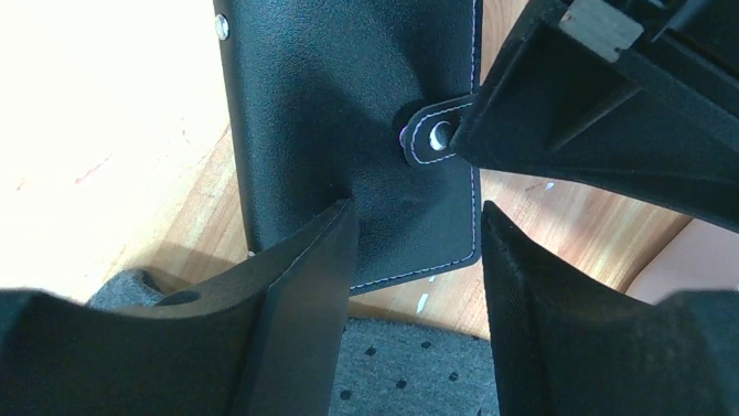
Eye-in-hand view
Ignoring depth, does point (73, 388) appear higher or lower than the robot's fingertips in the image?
Lower
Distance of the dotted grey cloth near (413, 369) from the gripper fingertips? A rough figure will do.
Around 8 cm
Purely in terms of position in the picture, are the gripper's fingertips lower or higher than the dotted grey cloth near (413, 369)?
Higher
